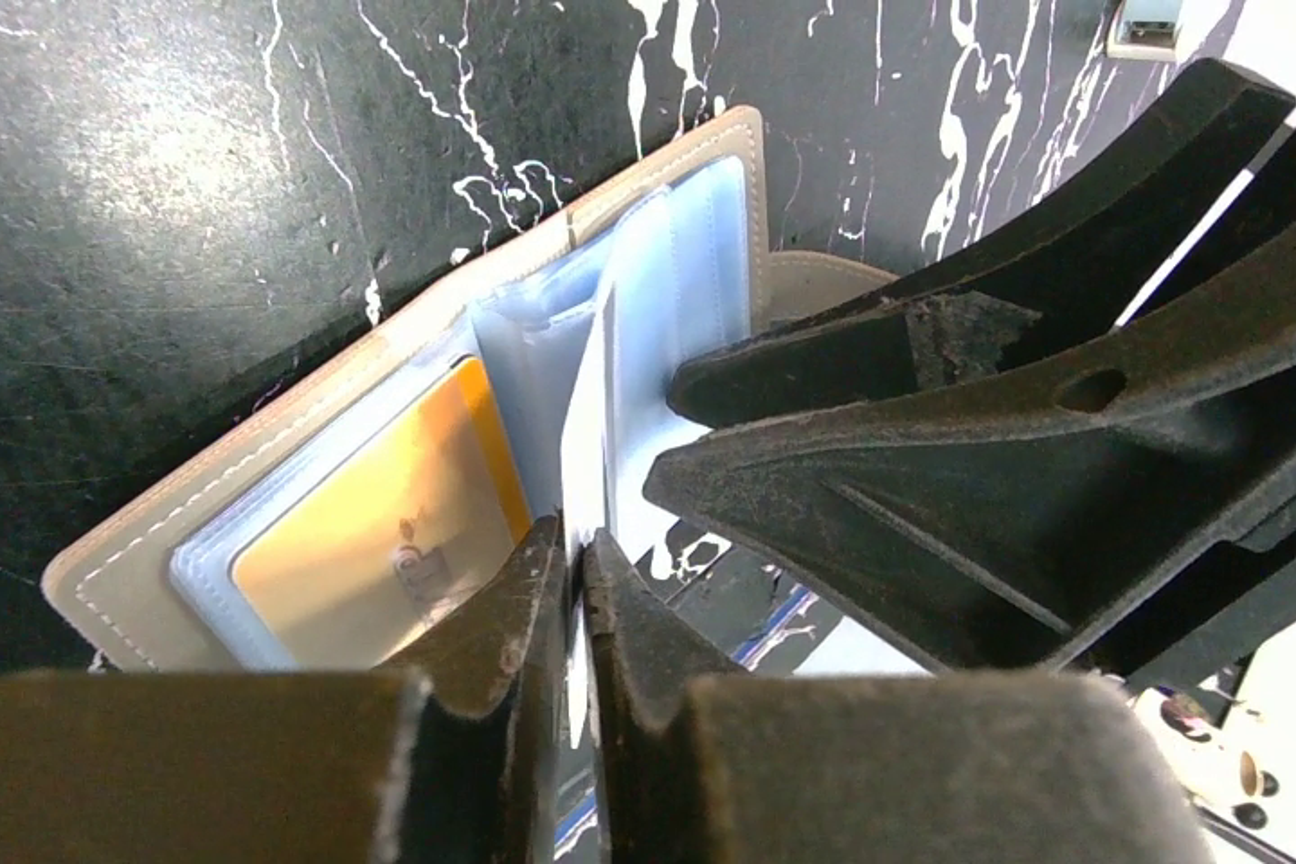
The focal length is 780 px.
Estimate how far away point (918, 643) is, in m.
0.151
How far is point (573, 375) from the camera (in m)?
0.141
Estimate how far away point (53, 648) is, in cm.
11.3
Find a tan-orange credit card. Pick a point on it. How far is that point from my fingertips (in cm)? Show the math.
Where the fingertips would meet: pixel (571, 532), depth ≈ 14.9 cm
Tan-orange credit card: pixel (398, 535), depth ≈ 14.4 cm
Forward = object depth - fingertip depth = 14.4 - 14.9 = -0.5 cm
Right of the fingertips ≈ -3.2 cm
Down from the fingertips ≈ 0.0 cm
Distance = √(forward² + right² + down²) = √((-0.5)² + (-3.2)² + 0.0²) = 3.2 cm
